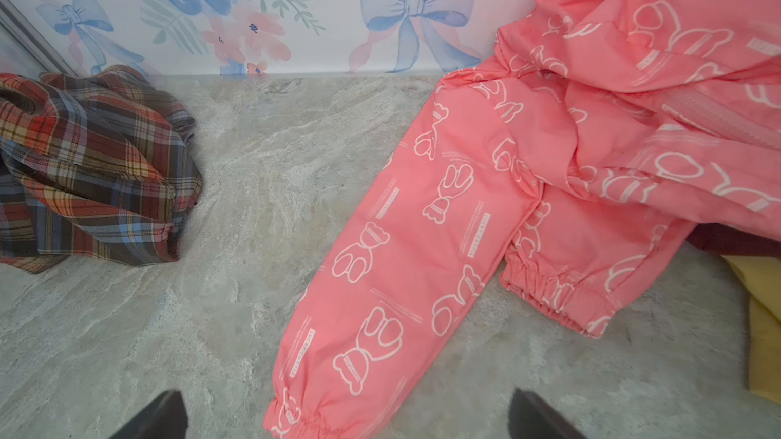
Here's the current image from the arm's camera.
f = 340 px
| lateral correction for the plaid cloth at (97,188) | left |
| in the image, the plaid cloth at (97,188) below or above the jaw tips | above |
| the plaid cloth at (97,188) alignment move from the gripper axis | 25.6 cm to the left, 5.3 cm down |
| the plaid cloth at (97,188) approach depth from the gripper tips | 27.5 cm |
